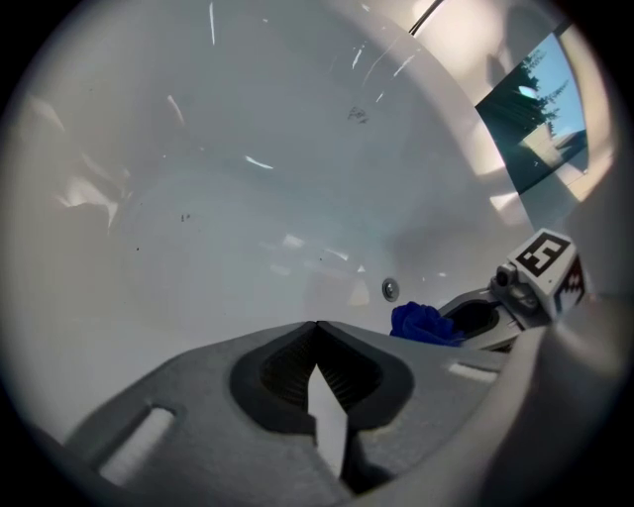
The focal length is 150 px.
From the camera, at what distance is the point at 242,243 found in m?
0.287

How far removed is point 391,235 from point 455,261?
0.218 meters

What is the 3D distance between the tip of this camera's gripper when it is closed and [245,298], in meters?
0.208

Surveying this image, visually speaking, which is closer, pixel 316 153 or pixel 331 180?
pixel 316 153

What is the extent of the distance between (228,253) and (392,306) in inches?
17.69

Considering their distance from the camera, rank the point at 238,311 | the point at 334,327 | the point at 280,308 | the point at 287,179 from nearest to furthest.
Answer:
the point at 334,327 < the point at 238,311 < the point at 280,308 < the point at 287,179

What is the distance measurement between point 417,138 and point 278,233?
38.9 centimetres

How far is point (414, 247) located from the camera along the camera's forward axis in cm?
43.9

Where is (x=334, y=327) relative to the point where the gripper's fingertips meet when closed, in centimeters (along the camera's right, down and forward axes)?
(0.3, 0.0, -1.3)

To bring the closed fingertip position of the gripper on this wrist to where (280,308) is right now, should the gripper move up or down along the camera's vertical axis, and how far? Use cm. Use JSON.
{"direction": "down", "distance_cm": 5.9}

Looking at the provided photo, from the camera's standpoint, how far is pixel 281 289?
0.291m

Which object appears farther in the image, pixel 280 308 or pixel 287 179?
pixel 287 179

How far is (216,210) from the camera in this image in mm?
281

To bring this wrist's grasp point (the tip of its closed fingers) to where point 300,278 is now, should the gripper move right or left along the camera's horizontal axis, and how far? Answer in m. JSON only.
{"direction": "left", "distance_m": 0.046}

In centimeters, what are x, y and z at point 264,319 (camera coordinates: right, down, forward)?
(-10.0, 12.8, 25.8)

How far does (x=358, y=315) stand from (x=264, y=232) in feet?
0.973

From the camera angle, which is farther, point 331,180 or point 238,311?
point 331,180

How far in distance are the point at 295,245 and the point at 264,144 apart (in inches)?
10.08

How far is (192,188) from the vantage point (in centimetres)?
26.7

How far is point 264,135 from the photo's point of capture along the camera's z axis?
0.929ft

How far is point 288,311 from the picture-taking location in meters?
0.283

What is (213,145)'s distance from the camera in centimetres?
27.2

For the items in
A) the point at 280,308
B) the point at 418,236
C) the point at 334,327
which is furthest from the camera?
the point at 418,236

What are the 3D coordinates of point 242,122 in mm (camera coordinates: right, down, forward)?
(-173, -294, 254)

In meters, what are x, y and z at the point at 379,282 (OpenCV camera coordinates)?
(0.178, 0.091, 0.409)

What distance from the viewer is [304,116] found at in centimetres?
25.4

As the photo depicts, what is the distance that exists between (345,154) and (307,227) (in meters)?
0.197
